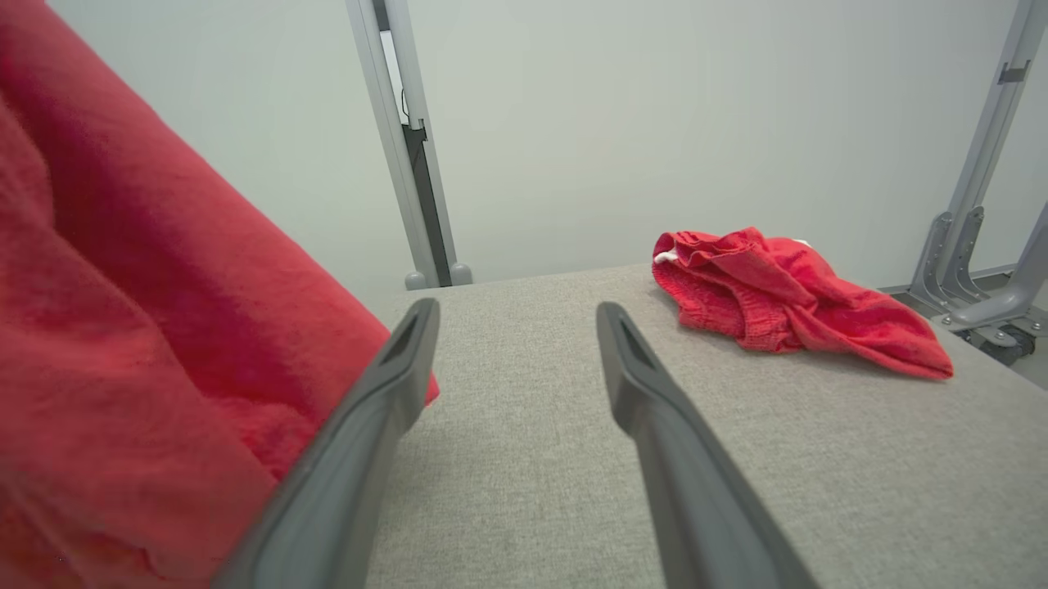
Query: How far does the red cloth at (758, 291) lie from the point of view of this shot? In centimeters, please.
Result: around 25.5 centimetres
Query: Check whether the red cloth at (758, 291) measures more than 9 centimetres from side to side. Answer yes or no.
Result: no
